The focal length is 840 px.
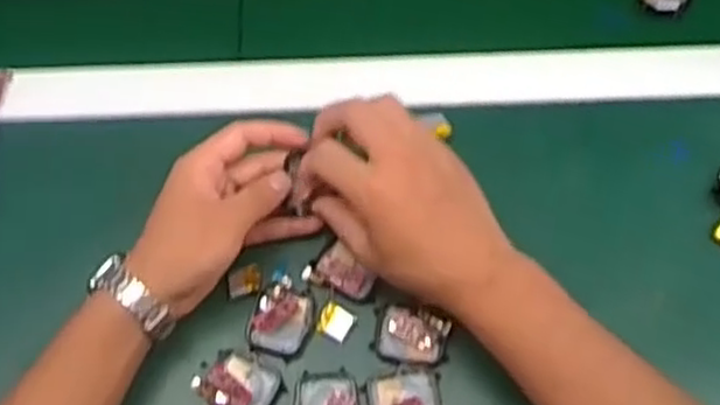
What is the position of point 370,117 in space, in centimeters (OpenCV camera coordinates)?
(0.6, -5.0, 48.9)

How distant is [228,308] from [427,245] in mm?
142

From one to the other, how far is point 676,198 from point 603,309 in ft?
0.288

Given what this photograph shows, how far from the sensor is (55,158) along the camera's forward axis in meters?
0.624

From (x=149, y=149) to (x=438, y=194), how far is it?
0.287m

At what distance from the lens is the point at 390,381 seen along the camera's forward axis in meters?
0.517

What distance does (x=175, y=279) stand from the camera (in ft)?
1.590

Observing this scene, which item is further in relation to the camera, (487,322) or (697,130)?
(697,130)

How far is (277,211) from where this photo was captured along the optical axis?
53.8cm

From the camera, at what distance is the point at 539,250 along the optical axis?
0.582 meters

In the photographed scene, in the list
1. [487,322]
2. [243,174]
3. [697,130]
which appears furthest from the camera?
[697,130]

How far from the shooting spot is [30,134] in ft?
1.993

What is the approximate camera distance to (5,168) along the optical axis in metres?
0.597

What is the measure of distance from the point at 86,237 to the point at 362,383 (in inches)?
10.29

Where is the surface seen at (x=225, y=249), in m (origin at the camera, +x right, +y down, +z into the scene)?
(-0.081, 0.028, 0.502)

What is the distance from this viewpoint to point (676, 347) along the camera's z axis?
1.816 ft

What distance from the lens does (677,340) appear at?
21.80 inches

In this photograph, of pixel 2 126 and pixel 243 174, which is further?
pixel 2 126

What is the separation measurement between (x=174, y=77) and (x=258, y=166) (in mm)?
155

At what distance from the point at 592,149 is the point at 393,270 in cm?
18.2

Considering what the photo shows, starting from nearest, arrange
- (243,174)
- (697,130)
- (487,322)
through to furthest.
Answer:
(487,322) → (243,174) → (697,130)

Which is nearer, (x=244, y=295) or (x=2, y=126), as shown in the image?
(x=244, y=295)

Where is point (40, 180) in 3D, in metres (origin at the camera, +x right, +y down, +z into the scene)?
(-0.239, -0.017, 0.616)
